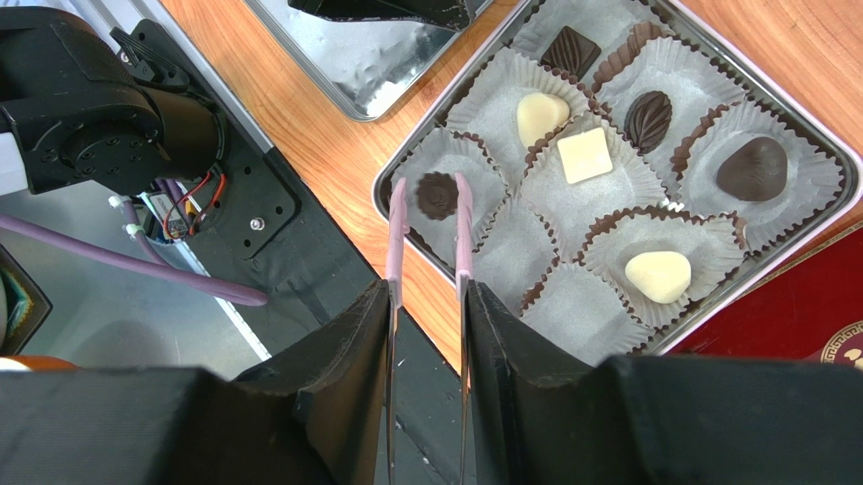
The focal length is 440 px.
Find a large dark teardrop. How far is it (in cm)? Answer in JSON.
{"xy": [756, 168], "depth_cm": 23.3}
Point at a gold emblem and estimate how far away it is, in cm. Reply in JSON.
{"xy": [840, 339], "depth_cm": 25.1}
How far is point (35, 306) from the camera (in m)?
0.41
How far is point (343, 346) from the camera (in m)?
0.09
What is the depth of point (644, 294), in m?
0.26
